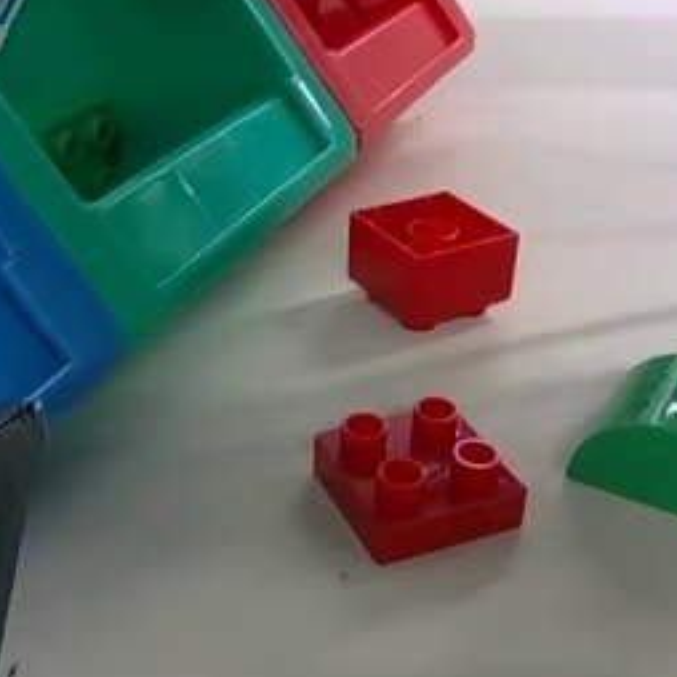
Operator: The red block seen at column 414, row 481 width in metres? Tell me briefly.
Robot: 0.032 metres
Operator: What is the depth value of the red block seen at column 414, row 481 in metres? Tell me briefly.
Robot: Its depth is about 0.189 metres.
